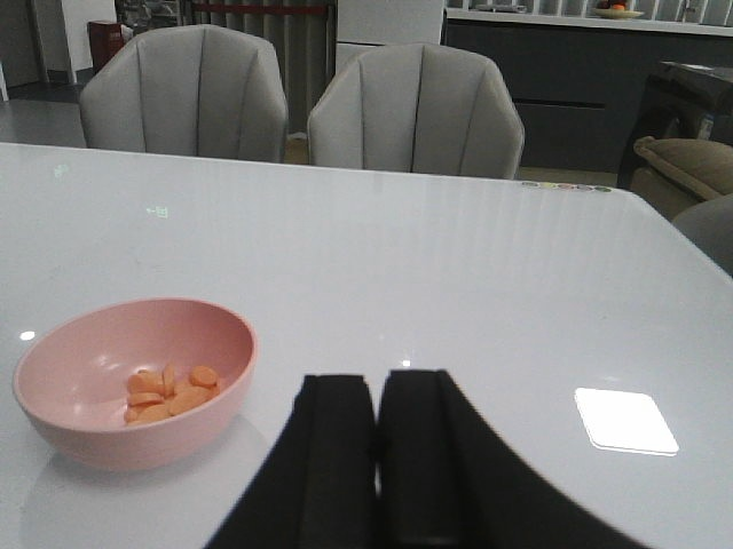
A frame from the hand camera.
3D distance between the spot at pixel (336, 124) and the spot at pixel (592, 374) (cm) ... 94.0
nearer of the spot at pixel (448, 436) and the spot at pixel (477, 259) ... spot at pixel (448, 436)
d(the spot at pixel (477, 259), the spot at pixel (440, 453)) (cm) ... 55.0
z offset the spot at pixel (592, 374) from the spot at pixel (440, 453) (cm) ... 35.4
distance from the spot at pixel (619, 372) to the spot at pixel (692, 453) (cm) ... 8.7
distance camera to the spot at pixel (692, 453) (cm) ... 37.4
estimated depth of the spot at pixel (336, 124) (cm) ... 126.3
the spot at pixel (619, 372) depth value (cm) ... 45.1
